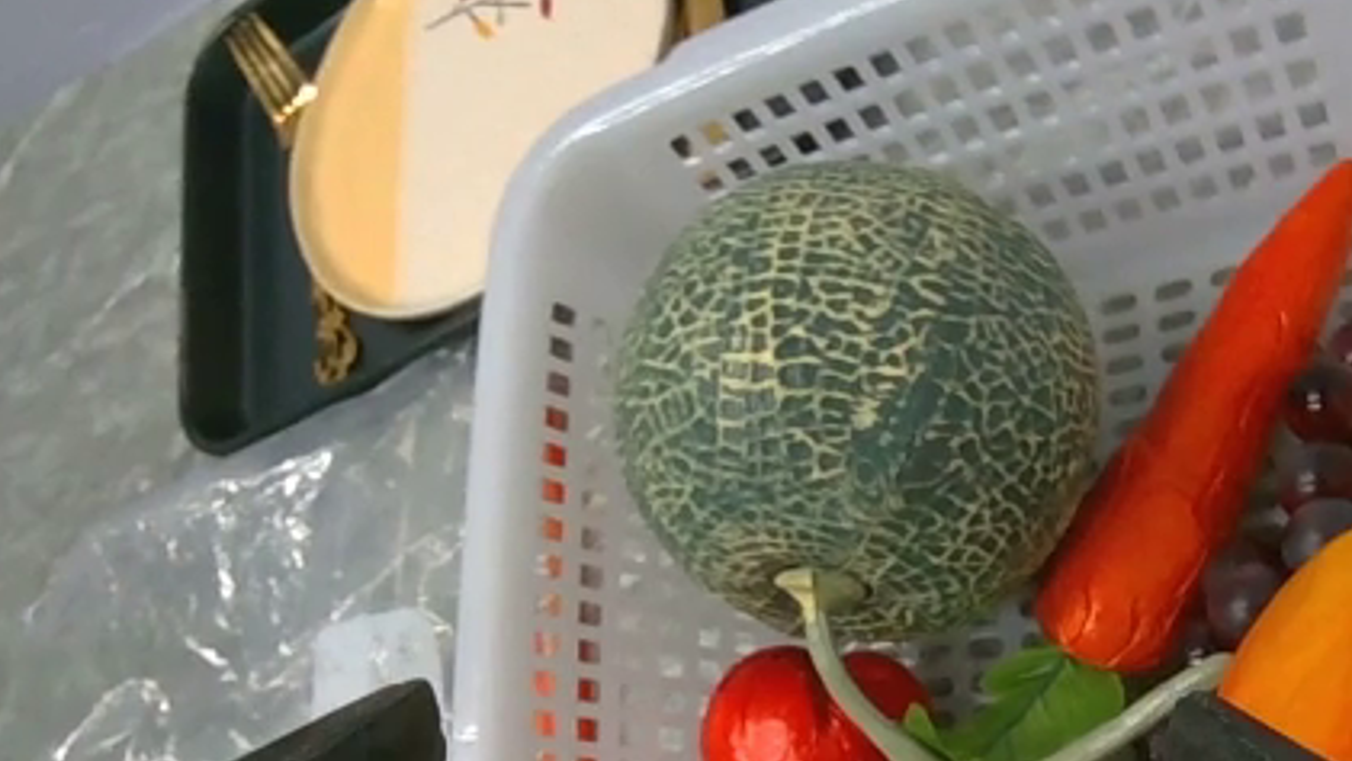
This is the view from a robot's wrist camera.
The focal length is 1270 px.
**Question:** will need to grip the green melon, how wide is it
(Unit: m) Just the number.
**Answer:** 0.111

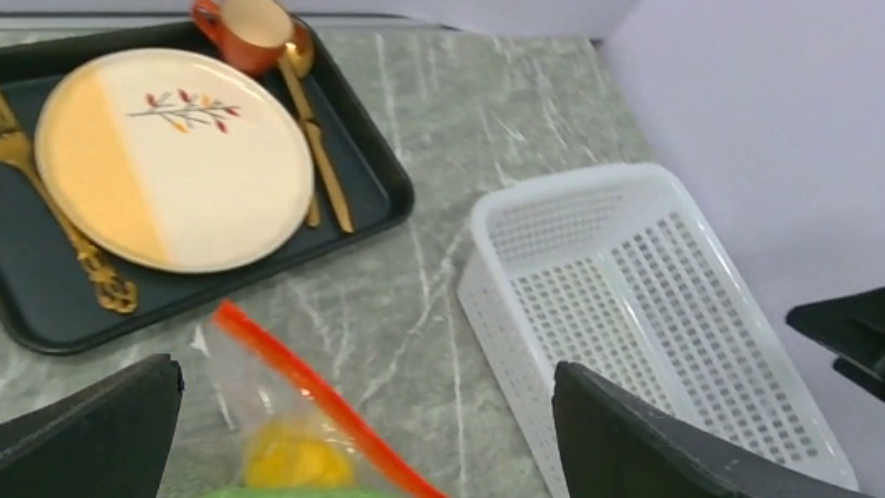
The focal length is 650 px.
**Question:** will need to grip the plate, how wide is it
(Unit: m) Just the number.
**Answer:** 0.210

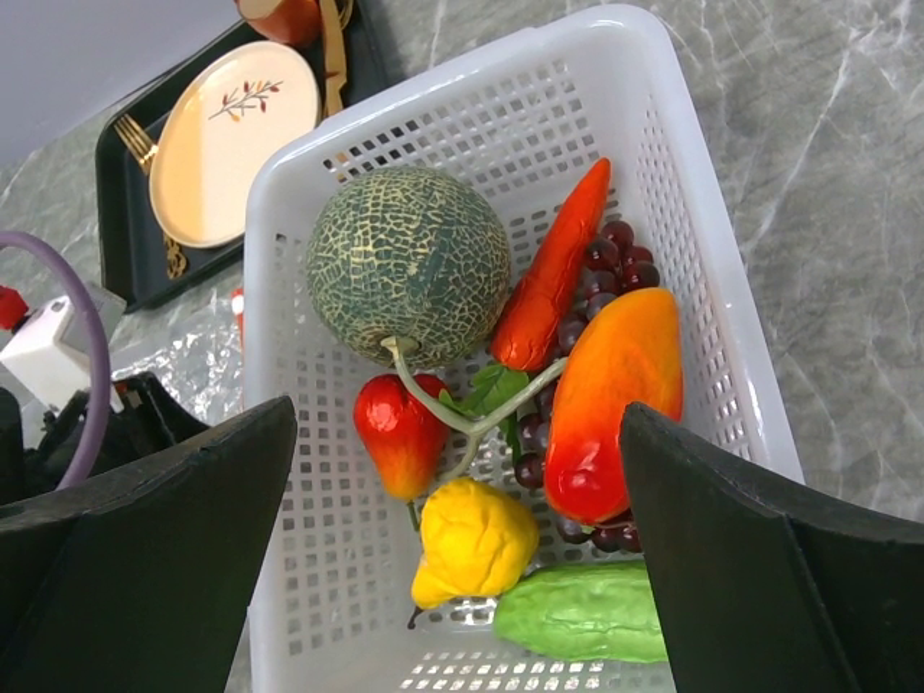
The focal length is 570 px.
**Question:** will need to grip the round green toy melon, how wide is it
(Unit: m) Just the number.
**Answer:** 0.111

